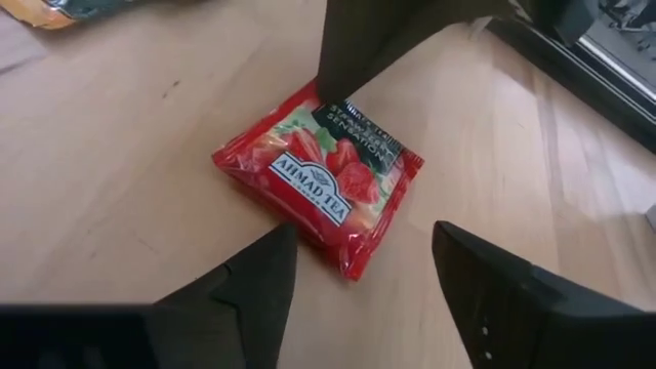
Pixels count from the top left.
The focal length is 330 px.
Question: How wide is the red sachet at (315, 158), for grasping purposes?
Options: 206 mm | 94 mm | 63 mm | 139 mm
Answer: 63 mm

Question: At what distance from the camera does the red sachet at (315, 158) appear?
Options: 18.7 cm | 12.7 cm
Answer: 12.7 cm

